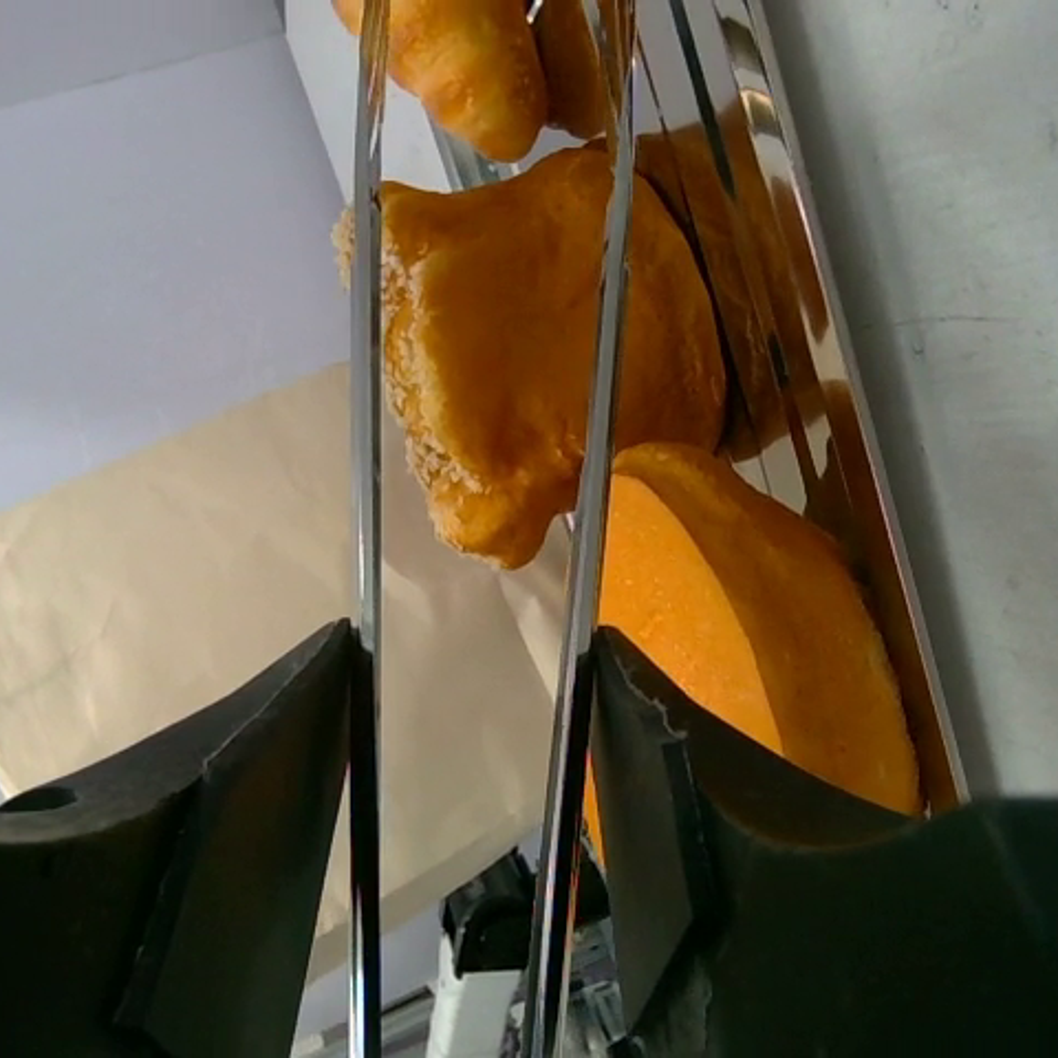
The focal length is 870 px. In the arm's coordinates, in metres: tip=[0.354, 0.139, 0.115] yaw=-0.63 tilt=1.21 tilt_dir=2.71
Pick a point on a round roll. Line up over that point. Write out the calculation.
Round roll: at (752, 640)
Where the gripper would land: (961, 470)
Offset right in the picture ≈ 0.010 m, after correcting for the viewing angle (in raw pixels, the point is left of the landing spot)
Offset up in the picture ≈ -0.026 m
Picture right, in the arm's axes = (cos(yaw), sin(yaw)) = (cos(-0.63), sin(-0.63)) = (0.808, -0.589)
Picture up, in the arm's axes = (-sin(yaw), cos(yaw)) = (0.589, 0.808)
Move = offset right * picture right + offset up * picture up = 0.010 * (0.808, -0.589) + (-0.026) * (0.589, 0.808) = (-0.007, -0.027) m
Target = tip + move = (0.354, 0.139) + (-0.007, -0.027) = (0.347, 0.112) m
Distance to move = sqrt((-0.007)^2 + (-0.027)^2) = 0.028 m
Lined up already (within 0.02 m)? 0.028 >= 0.02, so no
